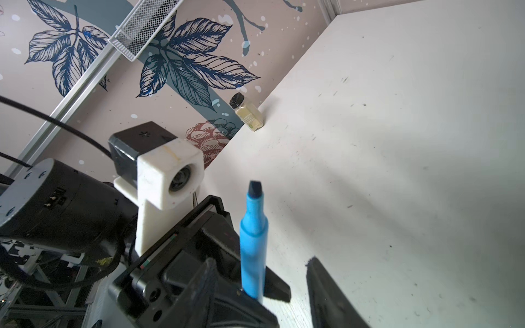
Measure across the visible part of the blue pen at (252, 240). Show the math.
Actual span ≈ 1.4 cm
Opposite edges: (239, 240), (267, 242)
Span in the image = √((267 - 239)² + (242 - 240)²) = 28 px
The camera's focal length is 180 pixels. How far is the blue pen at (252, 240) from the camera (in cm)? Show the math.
Distance from the camera = focal length × actual span / span in the image = 180 × 1.4 / 28 = 9.0 cm
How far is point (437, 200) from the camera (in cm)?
22.1
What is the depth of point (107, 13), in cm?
43.5
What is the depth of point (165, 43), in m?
0.50
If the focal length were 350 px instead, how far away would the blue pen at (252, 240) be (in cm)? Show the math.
Distance from the camera = focal length × actual span / span in the image = 350 × 1.4 / 28 = 17.5 cm
